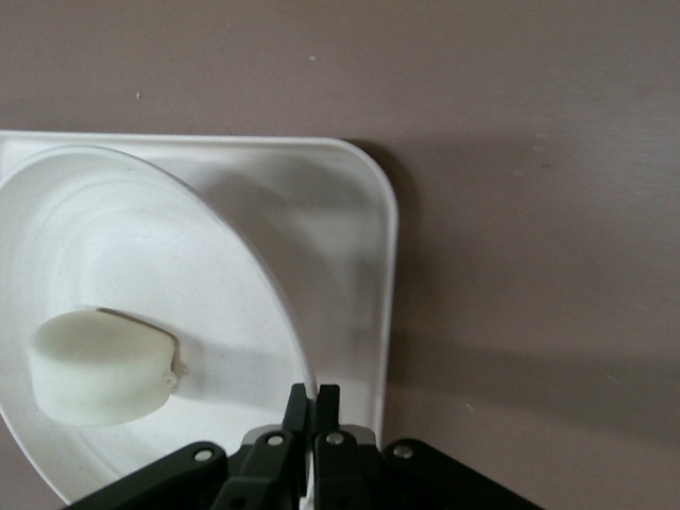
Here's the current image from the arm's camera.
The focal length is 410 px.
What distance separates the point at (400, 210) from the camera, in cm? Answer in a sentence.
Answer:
From where the picture was taken, the point at (400, 210) is about 18.4 cm away.
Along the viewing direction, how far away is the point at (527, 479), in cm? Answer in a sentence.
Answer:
As far as I can tell, the point at (527, 479) is 18.4 cm from the camera.
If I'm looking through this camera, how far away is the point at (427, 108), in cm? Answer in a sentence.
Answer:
The point at (427, 108) appears at a camera distance of 17.0 cm.
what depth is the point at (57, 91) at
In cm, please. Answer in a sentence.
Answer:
In this image, the depth of the point at (57, 91) is roughly 25.6 cm.
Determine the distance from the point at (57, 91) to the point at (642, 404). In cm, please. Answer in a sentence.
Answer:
The segment joining the point at (57, 91) and the point at (642, 404) has a length of 35.2 cm.
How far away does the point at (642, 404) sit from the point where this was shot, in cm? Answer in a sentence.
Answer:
The range from the camera to the point at (642, 404) is 16.0 cm.
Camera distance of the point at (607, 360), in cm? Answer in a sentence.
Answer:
From where the picture was taken, the point at (607, 360) is about 16.2 cm away.
